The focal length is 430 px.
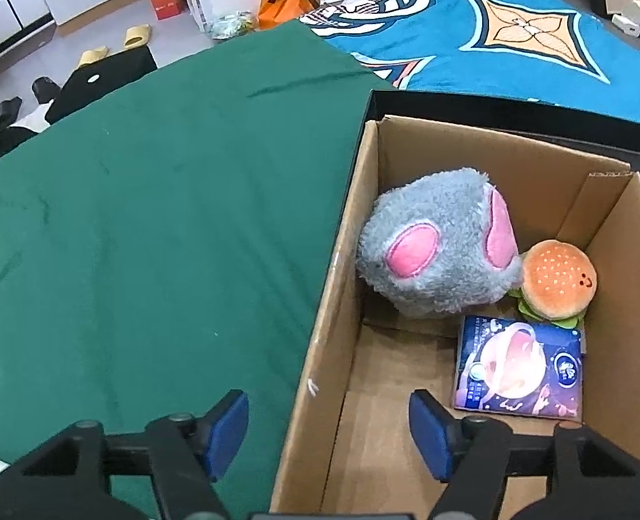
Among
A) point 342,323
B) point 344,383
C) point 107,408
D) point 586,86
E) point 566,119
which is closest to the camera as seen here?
point 342,323

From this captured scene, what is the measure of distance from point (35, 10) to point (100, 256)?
9.800 ft

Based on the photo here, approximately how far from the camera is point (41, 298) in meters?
0.324

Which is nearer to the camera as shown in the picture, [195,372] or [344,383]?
[344,383]

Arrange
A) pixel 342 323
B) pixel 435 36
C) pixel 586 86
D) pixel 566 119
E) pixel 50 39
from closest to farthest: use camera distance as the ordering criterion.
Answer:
pixel 342 323 < pixel 566 119 < pixel 586 86 < pixel 435 36 < pixel 50 39

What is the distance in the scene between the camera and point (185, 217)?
345 mm

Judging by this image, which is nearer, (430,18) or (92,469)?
(92,469)

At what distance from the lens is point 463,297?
18.1cm

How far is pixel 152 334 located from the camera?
28.5 centimetres

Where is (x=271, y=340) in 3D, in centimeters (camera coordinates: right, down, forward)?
(-3.1, 5.1, 26.8)

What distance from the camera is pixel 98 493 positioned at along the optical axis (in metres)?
0.058

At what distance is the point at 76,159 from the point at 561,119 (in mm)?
499

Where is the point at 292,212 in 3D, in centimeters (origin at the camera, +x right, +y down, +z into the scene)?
(-2.1, -3.7, 32.8)

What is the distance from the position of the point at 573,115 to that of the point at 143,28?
1.850 meters

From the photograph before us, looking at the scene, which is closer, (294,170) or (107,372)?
(107,372)

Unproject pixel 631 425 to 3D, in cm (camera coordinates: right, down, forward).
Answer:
(14.2, 7.2, 14.5)

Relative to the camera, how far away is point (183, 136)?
1.344ft

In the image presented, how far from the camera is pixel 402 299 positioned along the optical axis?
0.190 meters

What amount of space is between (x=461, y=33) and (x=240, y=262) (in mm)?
394

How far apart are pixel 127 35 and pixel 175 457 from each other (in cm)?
197.1

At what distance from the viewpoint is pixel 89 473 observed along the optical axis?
0.066 metres

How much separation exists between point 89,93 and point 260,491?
1.099 m

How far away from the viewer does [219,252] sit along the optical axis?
1.039 ft
